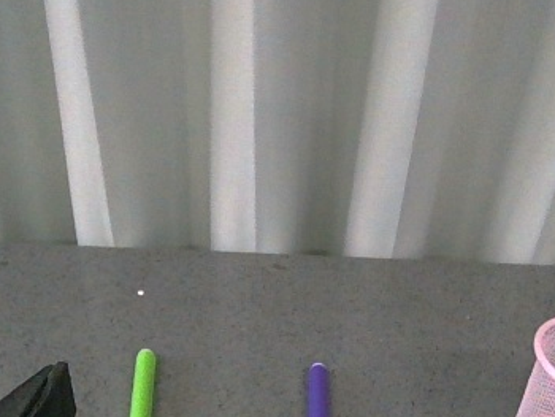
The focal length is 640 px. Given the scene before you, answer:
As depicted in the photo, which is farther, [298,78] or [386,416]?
[298,78]

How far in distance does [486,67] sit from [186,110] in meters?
0.294

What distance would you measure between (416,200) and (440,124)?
82mm

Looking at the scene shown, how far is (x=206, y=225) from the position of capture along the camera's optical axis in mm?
696

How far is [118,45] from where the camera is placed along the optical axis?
0.577m

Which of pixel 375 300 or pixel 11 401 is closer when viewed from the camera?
pixel 11 401

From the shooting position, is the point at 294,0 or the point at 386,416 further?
the point at 294,0

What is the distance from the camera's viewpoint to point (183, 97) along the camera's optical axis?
64.0cm

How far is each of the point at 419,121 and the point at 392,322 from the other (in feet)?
0.621

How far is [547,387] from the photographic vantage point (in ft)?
1.268

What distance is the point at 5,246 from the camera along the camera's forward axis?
663 millimetres

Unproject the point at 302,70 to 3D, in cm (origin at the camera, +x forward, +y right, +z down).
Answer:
(59.7, 2.3, -12.6)

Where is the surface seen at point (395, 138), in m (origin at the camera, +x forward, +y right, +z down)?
(0.613, 0.112, -0.066)

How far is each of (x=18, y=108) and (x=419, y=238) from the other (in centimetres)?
43.8

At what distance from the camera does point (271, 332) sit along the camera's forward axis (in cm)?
55.3

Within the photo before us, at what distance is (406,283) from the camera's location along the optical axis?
64.0 cm

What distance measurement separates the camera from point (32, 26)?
0.593 m

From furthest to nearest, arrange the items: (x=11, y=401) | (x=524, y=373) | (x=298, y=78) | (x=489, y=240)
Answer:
(x=489, y=240), (x=298, y=78), (x=524, y=373), (x=11, y=401)

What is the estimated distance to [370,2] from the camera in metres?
0.582

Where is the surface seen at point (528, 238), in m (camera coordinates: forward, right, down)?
(0.682, 0.269, 0.033)

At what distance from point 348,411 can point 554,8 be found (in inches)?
15.93

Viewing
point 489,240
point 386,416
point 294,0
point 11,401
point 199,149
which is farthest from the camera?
point 489,240

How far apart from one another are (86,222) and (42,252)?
2.22 inches
